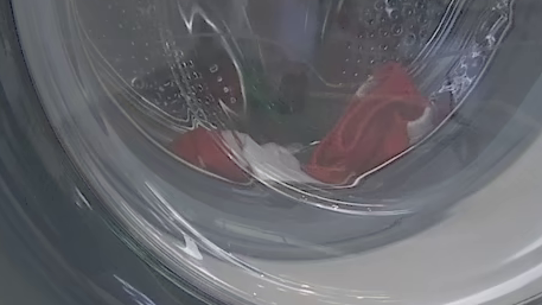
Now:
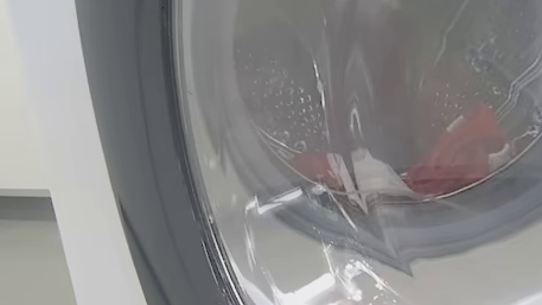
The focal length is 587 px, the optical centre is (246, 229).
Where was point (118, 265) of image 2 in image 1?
out of view
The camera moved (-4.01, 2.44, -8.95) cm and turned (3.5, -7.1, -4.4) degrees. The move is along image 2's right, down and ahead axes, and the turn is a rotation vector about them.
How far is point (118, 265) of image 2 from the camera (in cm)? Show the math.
In image 1: out of view, so can't triangulate
Estimated depth ≈ 47.1 cm
